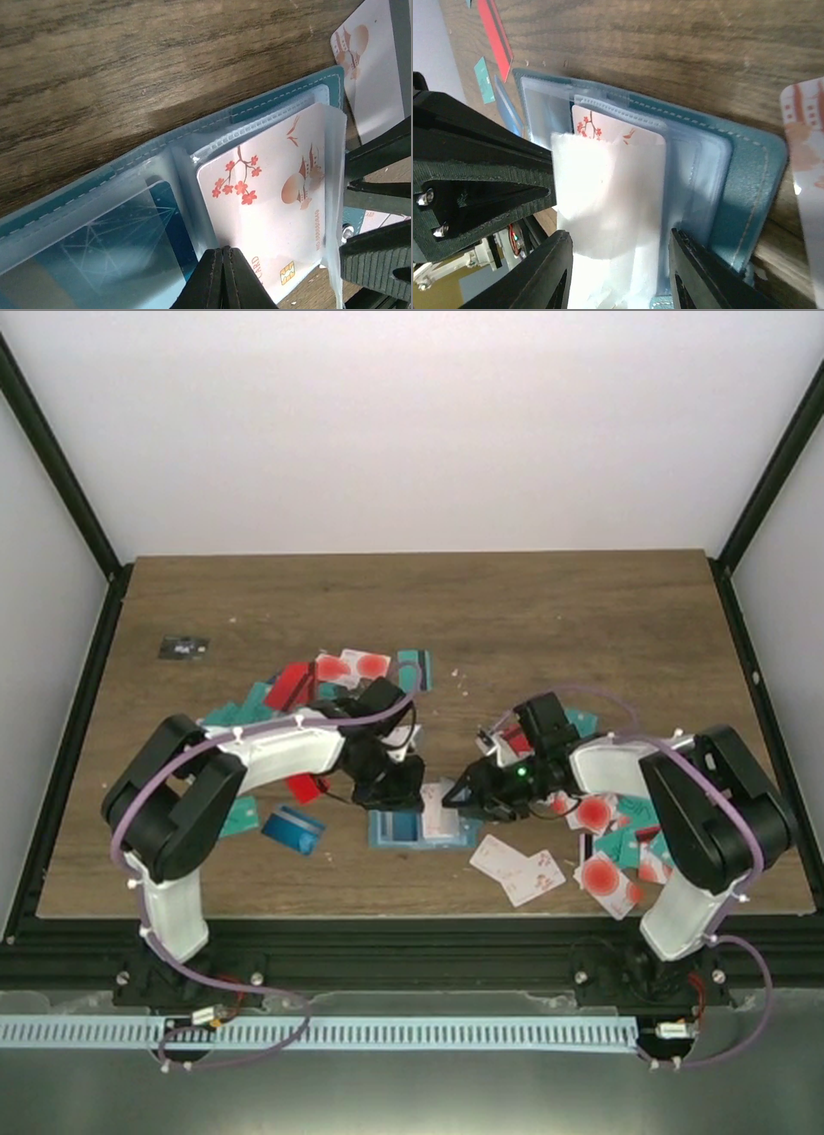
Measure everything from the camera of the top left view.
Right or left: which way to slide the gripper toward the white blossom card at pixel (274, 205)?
Right
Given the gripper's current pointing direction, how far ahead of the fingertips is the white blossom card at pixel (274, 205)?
0.7 centimeters
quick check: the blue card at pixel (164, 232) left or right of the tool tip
Left
